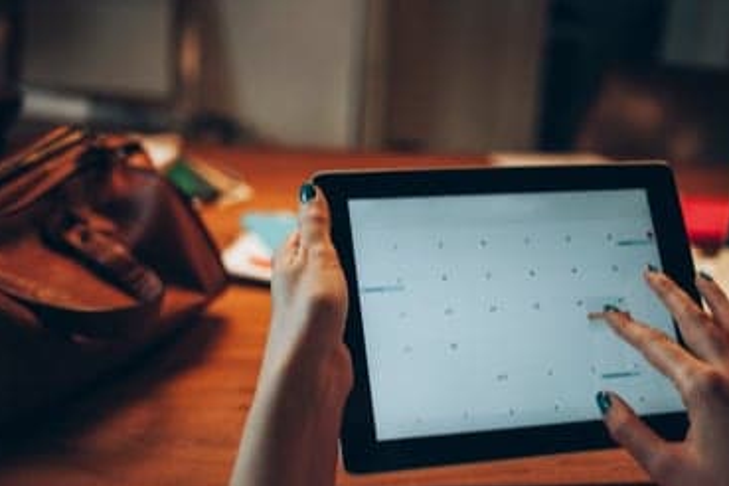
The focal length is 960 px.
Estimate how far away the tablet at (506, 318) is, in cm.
84.6
